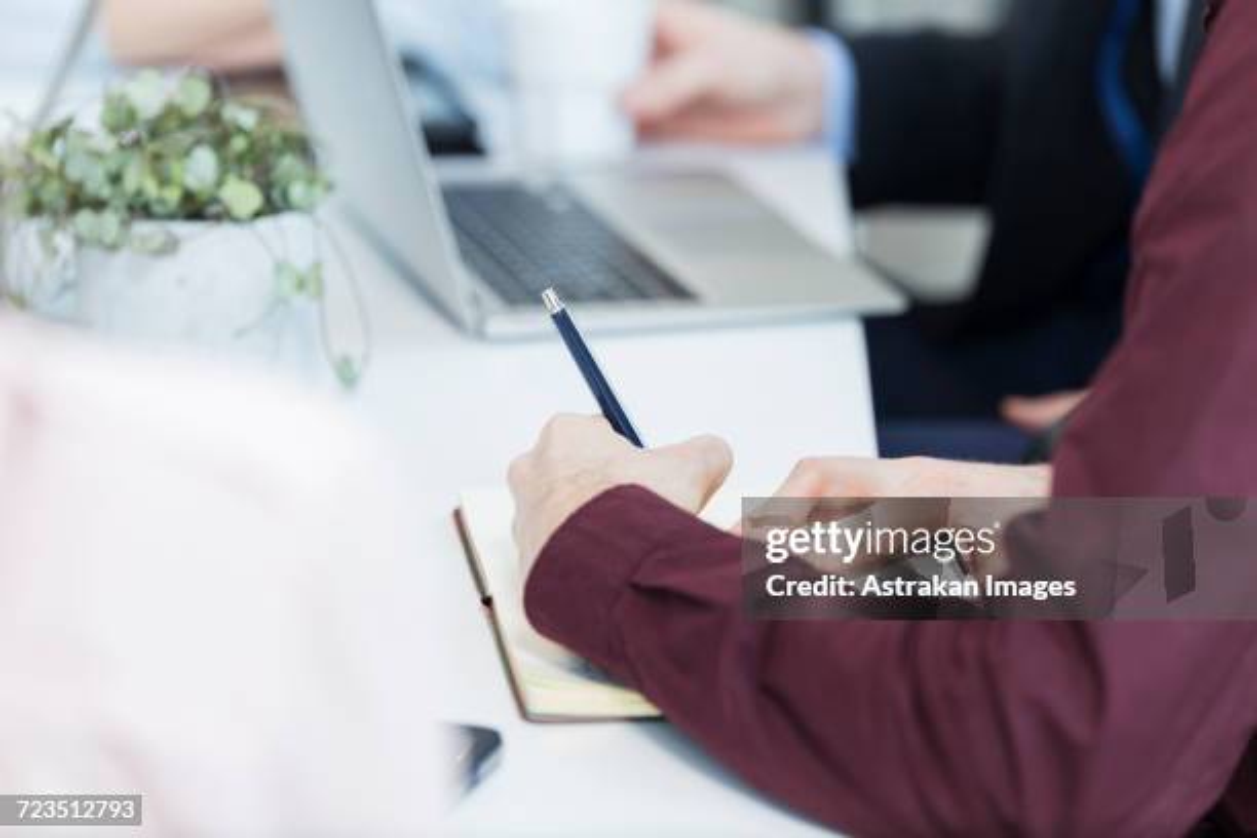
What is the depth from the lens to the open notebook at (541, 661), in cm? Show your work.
Edge pixels: (467, 494), (627, 721)
Real span across the view ≈ 13.1 cm
Apparent span = √((627 - 467)² + (721 - 494)²) = 278 px
Focal length ≈ 4280 px
Depth = focal length · real span / apparent span = 4280 · 13.1 / 278 = 201.7 cm
